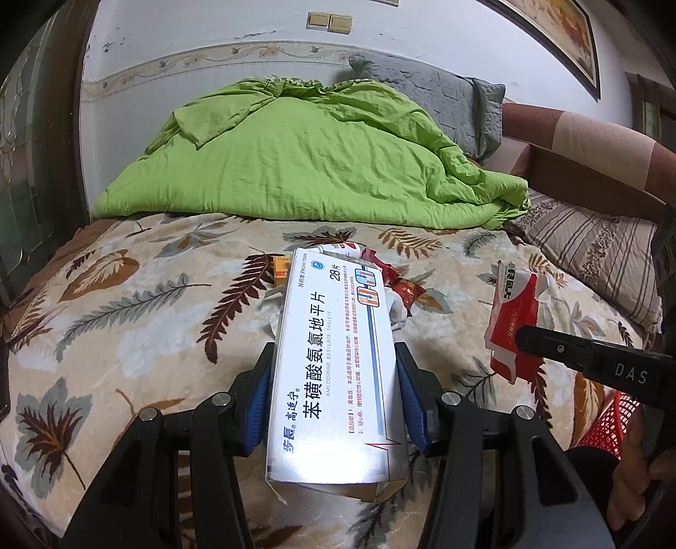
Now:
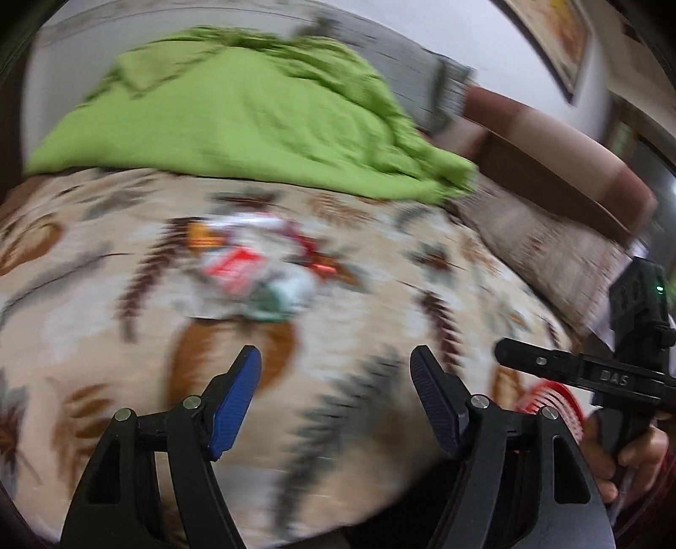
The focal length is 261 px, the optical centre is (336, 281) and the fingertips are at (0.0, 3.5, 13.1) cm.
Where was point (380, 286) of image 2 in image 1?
[462, 306]
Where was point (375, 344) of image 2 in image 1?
[465, 358]
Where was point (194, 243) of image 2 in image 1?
[278, 274]
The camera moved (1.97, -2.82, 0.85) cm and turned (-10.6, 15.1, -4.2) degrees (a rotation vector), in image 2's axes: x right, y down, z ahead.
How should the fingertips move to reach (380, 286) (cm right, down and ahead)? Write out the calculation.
In image 1: (462, 306)
Lens distortion: too large to triangulate
Estimated depth ≈ 36.2 cm
Right of the camera = (x - centre x) × depth / focal length = (380 - 336) × 36.2 / 261 = 6.1 cm
Down from the camera = (y - centre y) × depth / focal length = (286 - 281) × 36.2 / 261 = 0.7 cm
Offset = (right, down, depth) - fingertips = (6.1, 0.7, 36.2) - (0.0, 3.5, 13.1) = (6.1, -2.8, 23.1) cm
Between the fingers? no
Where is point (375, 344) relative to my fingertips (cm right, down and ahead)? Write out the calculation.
In image 1: (465, 358)
Lens distortion: too large to triangulate
Estimated depth ≈ 27.8 cm
Right of the camera ≈ 4.3 cm
Down from the camera ≈ 6.9 cm
Offset = (right, down, depth) - fingertips = (4.3, 6.9, 27.8) - (0.0, 3.5, 13.1) = (4.3, 3.4, 14.7) cm
Between the fingers? no
